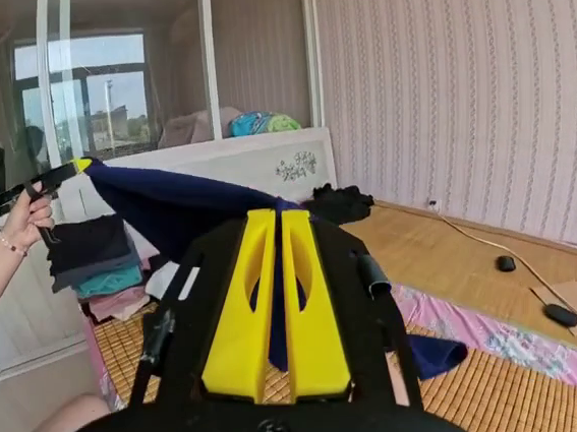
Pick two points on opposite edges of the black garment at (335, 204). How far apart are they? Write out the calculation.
Real span ≈ 37.6 cm
Endpoints: (304, 202), (370, 207)
Apparent span = √((370 - 304)² + (207 - 202)²) = 66 px
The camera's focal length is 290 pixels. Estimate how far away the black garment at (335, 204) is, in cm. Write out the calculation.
Depth = focal length × real span / apparent span = 290 × 37.6 / 66 = 165.2 cm
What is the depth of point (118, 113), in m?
1.279
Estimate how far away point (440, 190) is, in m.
1.511
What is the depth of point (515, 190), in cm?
116.3
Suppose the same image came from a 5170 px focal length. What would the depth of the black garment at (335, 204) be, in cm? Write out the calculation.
Depth = focal length × real span / apparent span = 5170 × 37.6 / 66 = 2945.3 cm
